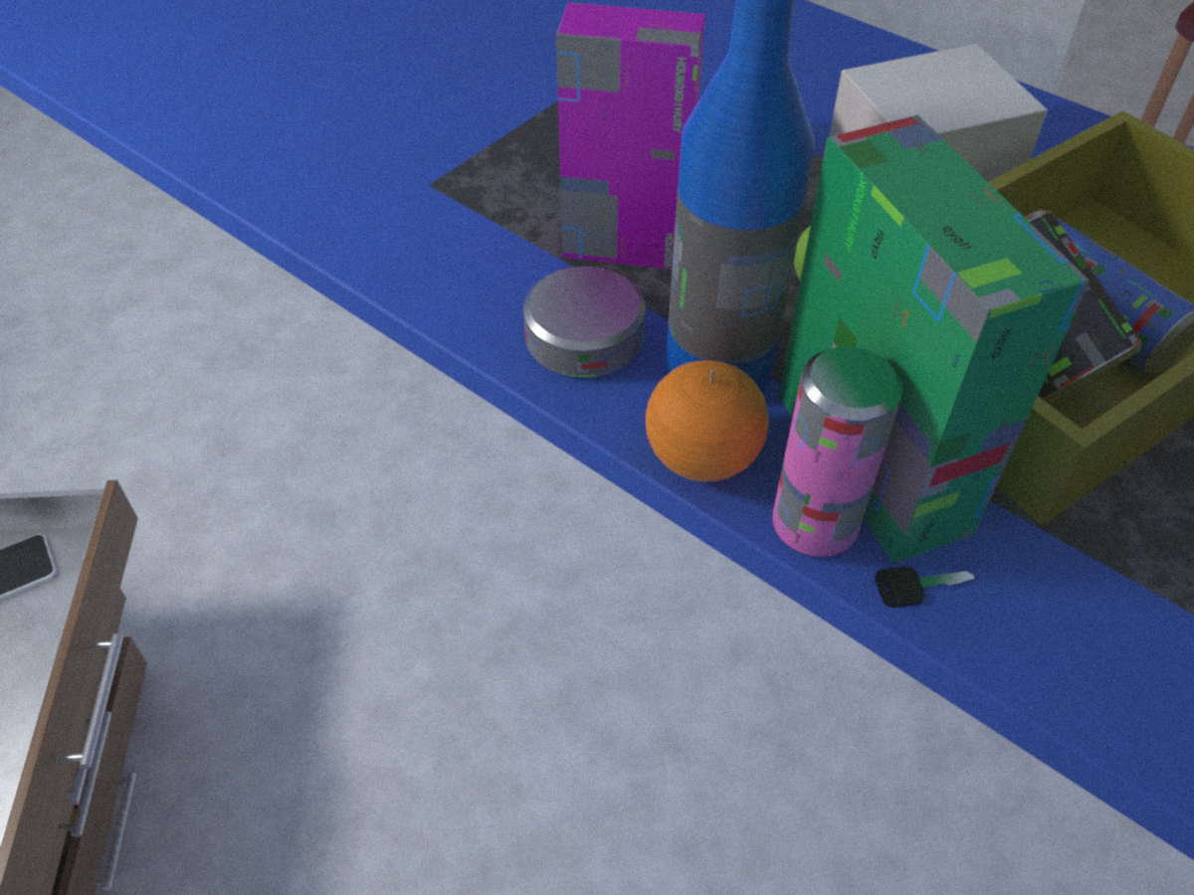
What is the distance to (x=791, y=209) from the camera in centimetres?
62.8

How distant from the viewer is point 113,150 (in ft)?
3.138

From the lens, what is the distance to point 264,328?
209.3 cm

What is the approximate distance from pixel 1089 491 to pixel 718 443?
0.245 metres

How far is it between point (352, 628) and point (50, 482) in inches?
24.51

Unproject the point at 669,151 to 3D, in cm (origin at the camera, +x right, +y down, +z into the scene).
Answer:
(5.0, -20.4, 75.1)

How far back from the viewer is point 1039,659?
0.618 meters

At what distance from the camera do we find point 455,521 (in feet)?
5.907

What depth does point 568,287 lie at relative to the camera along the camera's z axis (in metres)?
0.767

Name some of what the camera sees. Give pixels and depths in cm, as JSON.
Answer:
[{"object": "box", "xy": [933, 316], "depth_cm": 54.3}]

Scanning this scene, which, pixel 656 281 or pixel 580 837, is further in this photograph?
pixel 580 837

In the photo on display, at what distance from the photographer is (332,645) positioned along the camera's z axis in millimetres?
1651

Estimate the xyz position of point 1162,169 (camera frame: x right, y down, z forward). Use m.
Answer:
(0.426, -0.209, 0.821)

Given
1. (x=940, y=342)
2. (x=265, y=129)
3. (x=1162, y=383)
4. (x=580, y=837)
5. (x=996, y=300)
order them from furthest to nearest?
1. (x=580, y=837)
2. (x=265, y=129)
3. (x=1162, y=383)
4. (x=940, y=342)
5. (x=996, y=300)

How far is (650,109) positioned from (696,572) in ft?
3.612

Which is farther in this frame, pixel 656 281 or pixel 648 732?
pixel 648 732

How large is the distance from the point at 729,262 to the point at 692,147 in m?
0.072

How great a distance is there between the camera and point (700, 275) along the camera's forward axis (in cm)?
66.4
